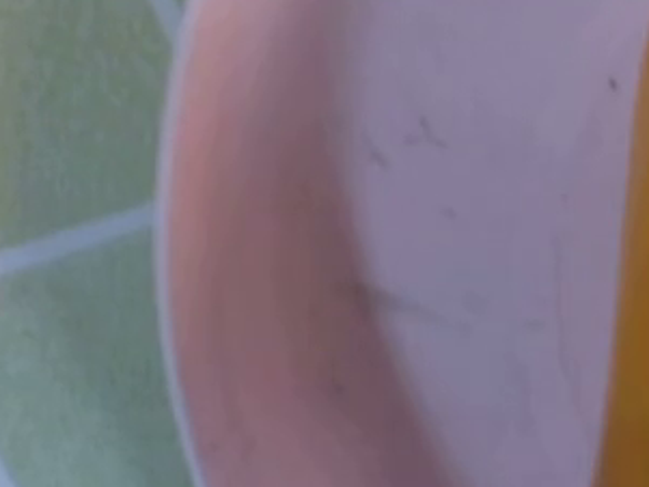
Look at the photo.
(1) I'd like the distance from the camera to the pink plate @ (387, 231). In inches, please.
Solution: 5.8 inches
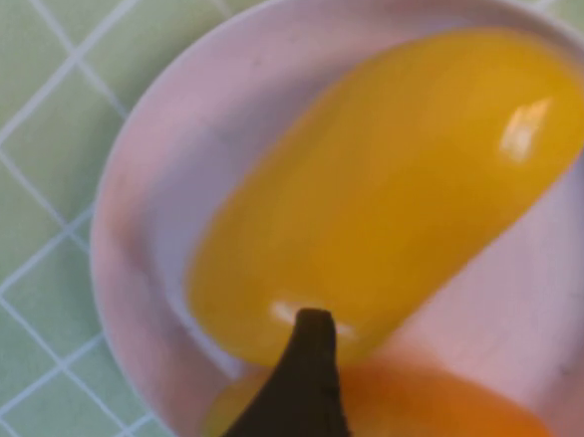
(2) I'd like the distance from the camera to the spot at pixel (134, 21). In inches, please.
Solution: 7.7 inches
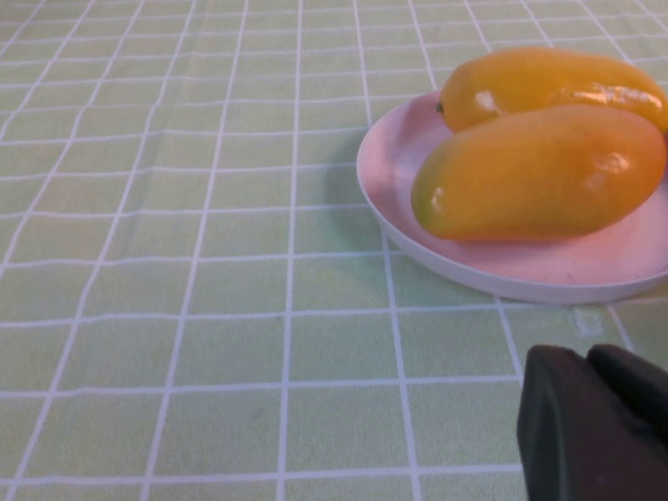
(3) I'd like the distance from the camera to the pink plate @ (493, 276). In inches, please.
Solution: 10.7 inches
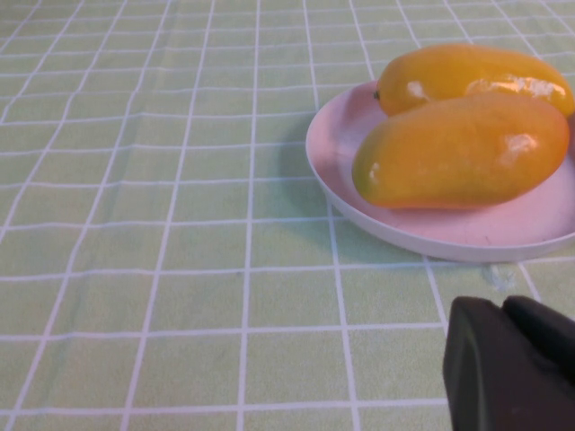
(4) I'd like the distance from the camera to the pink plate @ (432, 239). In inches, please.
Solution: 10.7 inches
